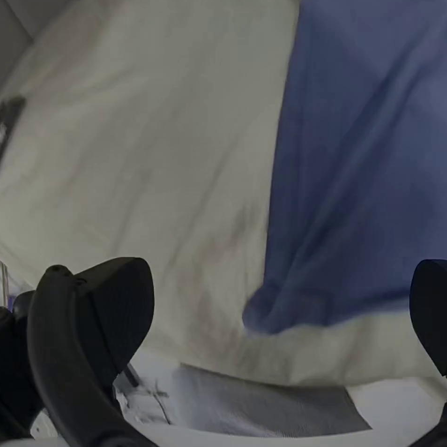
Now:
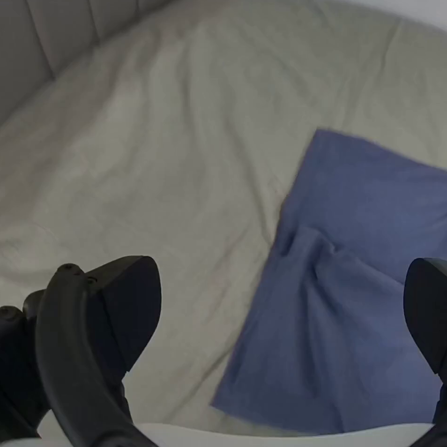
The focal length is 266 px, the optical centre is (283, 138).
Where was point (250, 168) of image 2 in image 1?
out of view
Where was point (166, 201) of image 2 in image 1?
[215, 5]
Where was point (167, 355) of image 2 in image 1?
[241, 80]
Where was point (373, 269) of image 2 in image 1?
[380, 14]
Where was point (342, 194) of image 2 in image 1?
out of view
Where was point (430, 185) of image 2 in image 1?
out of view
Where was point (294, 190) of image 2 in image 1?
out of view
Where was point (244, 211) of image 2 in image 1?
out of view
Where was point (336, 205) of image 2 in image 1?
out of view
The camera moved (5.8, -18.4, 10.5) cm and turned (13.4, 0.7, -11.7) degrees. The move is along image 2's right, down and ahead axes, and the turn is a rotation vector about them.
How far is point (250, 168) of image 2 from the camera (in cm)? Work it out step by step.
Match in image 1: out of view, so can't triangulate
Estimated depth: about 29.9 cm
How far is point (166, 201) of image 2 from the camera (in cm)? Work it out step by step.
Match in image 1: (215, 5)
Lens distortion: too large to triangulate
Estimated depth: about 26.0 cm
